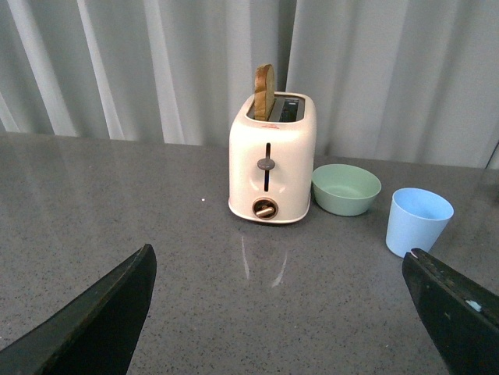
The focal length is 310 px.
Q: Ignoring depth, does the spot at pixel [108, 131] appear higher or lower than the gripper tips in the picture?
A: higher
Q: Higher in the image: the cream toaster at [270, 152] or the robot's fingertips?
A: the cream toaster at [270, 152]
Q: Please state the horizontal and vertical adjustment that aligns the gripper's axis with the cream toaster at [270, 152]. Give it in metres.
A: right by 0.021, then down by 0.098
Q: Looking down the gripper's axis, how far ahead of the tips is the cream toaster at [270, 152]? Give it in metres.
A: 0.319
